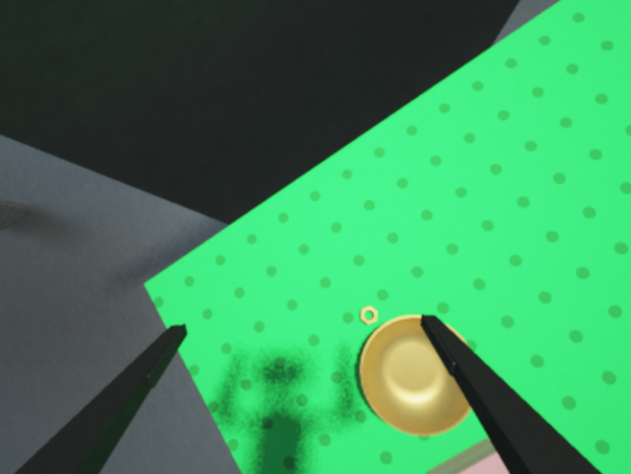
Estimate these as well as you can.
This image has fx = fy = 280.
Please tell me the depth of the spot at [382, 33] as seen from the camera.
A. 58.2 cm
B. 40.3 cm
A. 58.2 cm
How far apart are the bowl at [410, 380] and the nut at [369, 320] in real space, point to point?
A. 8.5 cm
B. 4.5 cm
A. 8.5 cm
Is the spot at [125, 445] farther from the camera than the bowl at [410, 380], or is it the other way around?
A. the spot at [125, 445]
B. the bowl at [410, 380]
A. the spot at [125, 445]
